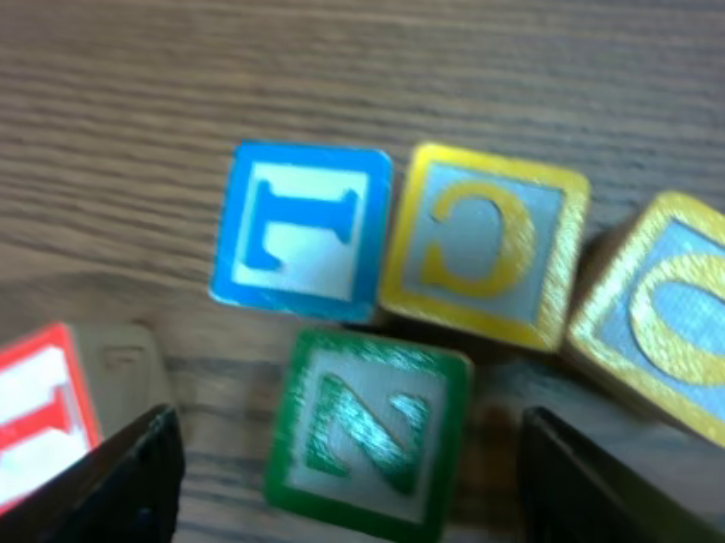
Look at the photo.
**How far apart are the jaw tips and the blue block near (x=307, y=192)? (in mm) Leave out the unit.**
43

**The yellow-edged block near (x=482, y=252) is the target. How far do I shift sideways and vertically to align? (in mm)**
22 to the right, 30 up

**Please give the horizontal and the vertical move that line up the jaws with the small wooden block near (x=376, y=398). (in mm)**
5 to the right, 9 up

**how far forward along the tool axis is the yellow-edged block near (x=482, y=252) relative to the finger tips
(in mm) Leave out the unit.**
10

